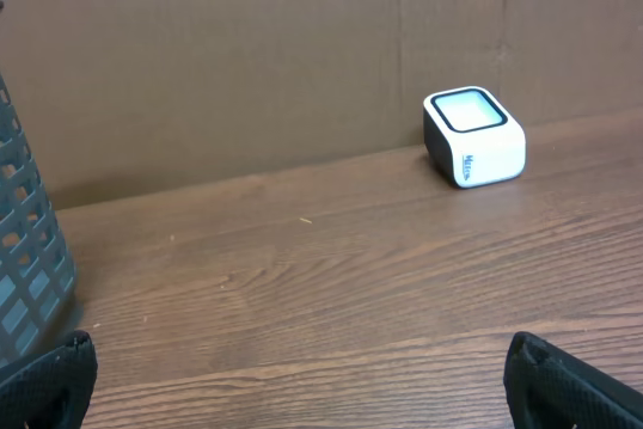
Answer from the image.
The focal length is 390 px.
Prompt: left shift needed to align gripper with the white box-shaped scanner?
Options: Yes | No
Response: No

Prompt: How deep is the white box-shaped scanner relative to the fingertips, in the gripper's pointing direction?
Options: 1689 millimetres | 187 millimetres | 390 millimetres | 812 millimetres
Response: 390 millimetres

